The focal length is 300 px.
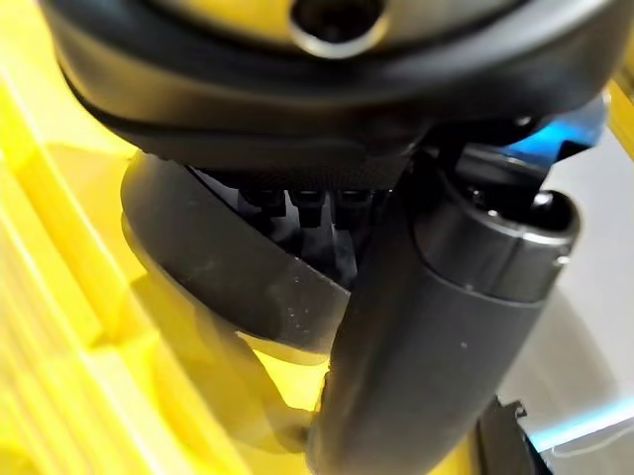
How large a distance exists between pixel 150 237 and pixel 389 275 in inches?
4.28

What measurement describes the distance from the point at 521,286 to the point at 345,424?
5.4 cm

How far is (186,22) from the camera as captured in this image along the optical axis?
0.133 feet

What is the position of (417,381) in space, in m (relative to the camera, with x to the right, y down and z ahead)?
(0.018, 0.027, 0.061)

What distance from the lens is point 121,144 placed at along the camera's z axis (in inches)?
5.47

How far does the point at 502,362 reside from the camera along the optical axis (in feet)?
0.19

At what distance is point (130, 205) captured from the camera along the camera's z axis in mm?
130

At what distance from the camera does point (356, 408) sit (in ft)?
0.23

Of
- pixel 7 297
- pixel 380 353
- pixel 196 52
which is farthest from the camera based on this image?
pixel 7 297

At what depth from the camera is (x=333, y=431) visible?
80mm

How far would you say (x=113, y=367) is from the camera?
7.3 centimetres

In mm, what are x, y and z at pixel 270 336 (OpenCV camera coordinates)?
(-25, 36, 124)

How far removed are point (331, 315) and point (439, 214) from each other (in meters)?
0.08

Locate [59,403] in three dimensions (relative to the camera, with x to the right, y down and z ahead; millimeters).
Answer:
(-78, 44, 85)

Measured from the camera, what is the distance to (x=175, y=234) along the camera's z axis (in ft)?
0.40

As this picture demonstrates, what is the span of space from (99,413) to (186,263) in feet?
0.18

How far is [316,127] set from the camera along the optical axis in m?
0.05

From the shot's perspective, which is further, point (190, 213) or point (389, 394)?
point (190, 213)

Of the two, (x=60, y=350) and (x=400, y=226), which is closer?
(x=400, y=226)

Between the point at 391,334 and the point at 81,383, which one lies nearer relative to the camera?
the point at 391,334

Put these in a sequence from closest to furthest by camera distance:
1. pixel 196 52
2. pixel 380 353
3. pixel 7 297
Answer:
pixel 196 52 < pixel 380 353 < pixel 7 297

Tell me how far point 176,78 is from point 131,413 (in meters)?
0.07

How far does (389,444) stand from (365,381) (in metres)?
0.02
